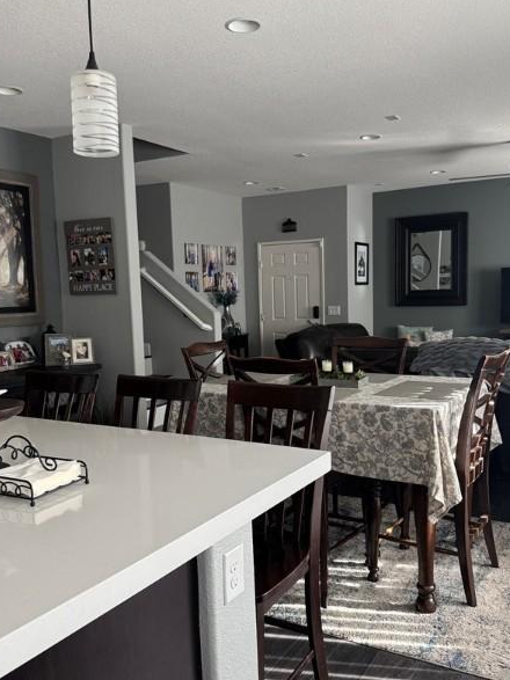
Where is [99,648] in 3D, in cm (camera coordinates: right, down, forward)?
(-30, 59, 121)

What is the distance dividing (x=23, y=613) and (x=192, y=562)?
55 cm

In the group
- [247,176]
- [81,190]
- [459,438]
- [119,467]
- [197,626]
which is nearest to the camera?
[197,626]

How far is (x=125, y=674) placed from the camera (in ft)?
4.16

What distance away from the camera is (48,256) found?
5166mm

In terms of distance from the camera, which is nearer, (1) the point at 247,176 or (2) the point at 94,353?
(2) the point at 94,353

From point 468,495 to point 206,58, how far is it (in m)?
2.62

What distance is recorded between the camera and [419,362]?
14.7ft

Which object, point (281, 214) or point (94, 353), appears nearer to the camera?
point (94, 353)

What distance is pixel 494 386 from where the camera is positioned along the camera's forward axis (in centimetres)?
301

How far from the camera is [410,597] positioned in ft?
9.58

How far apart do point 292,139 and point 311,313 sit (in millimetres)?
3546

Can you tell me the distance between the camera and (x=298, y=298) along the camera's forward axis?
879 centimetres

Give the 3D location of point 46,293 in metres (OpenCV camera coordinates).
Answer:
(-1.68, -0.38, 5.16)

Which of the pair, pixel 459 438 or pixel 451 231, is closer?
pixel 459 438

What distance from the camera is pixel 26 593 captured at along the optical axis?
1.02m

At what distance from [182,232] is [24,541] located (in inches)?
269

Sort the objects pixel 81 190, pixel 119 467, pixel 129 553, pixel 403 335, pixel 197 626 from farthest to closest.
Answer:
pixel 403 335, pixel 81 190, pixel 119 467, pixel 197 626, pixel 129 553

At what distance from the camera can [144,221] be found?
782cm

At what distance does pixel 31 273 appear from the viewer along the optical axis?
498 cm

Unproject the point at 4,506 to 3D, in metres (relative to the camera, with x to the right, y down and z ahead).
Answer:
(-0.57, 0.38, 1.44)

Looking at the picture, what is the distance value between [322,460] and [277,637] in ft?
4.24

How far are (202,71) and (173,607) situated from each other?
10.2 feet
